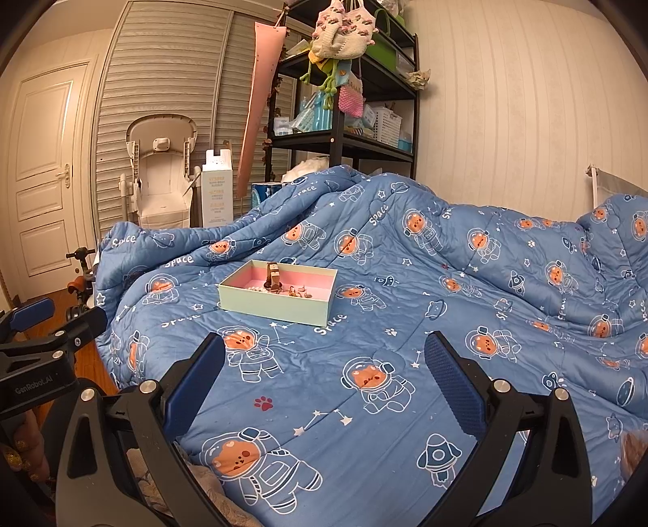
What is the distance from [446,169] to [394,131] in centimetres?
40.1

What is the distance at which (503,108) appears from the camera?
944 millimetres

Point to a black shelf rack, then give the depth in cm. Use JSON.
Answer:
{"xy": [336, 138], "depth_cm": 90.0}

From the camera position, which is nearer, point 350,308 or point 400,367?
point 400,367

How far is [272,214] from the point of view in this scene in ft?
2.166

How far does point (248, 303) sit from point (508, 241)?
2.150ft

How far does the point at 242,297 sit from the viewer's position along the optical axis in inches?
16.20

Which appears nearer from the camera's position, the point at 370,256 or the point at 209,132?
the point at 370,256

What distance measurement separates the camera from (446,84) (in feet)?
3.730

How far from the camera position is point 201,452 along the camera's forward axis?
0.169 metres

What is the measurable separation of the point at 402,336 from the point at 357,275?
0.246 meters

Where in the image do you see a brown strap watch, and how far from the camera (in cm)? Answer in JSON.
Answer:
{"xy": [272, 277], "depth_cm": 49.2}

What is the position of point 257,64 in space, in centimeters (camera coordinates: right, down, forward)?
(-30.6, -91.7, 86.0)

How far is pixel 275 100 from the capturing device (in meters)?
1.108

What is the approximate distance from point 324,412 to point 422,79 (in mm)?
1651

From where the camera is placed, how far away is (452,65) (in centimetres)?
105.4

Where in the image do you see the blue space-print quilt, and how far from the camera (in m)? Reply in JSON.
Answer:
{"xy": [385, 324], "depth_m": 0.418}

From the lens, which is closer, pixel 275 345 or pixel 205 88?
pixel 275 345

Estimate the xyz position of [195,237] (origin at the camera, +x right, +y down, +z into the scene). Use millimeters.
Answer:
(-323, -60, 565)

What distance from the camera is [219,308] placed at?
43.1 centimetres
